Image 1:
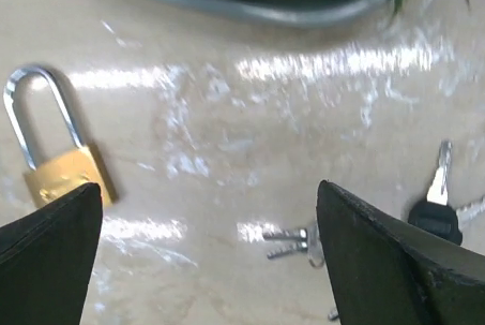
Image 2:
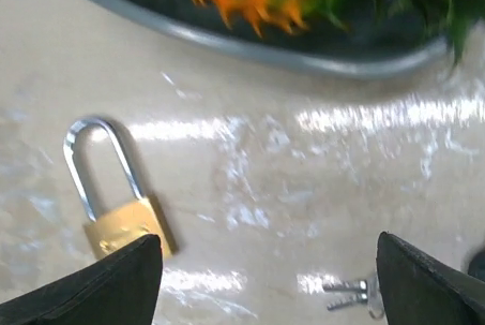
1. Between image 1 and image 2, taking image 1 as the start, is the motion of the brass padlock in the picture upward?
no
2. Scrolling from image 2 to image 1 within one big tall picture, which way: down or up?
down
